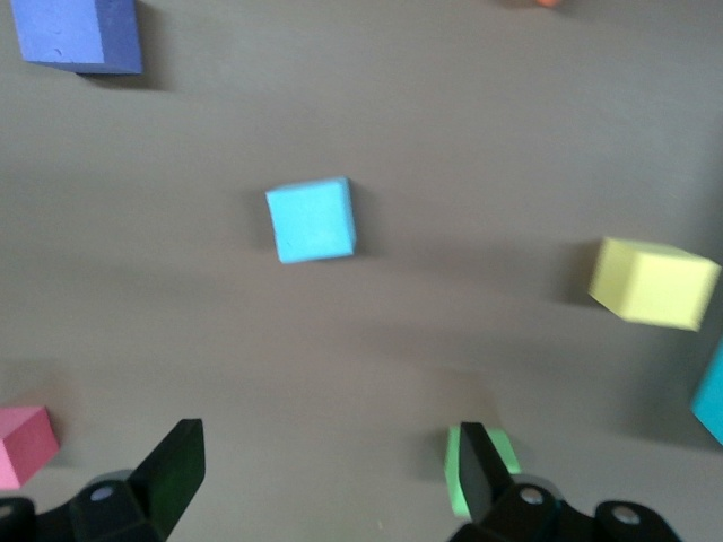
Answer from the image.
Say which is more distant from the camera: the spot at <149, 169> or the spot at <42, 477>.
The spot at <42, 477>
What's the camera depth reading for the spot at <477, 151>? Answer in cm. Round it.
Around 40 centimeters
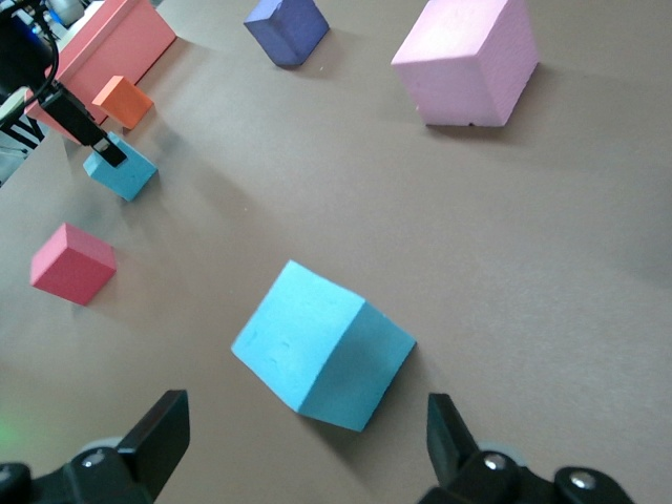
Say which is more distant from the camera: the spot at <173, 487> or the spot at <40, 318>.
The spot at <40, 318>
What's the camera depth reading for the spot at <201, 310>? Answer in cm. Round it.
Around 35 centimeters
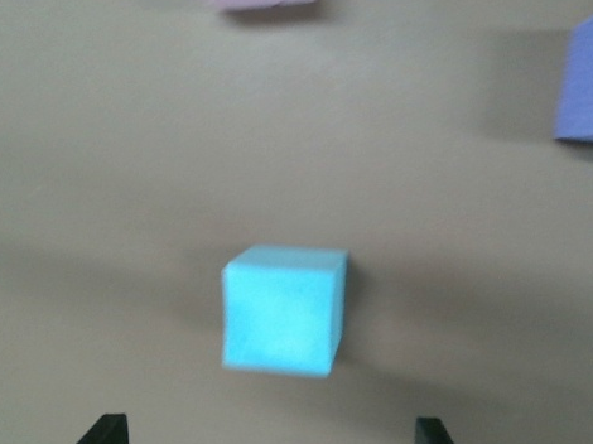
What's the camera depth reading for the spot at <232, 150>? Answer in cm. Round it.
Around 32 centimeters
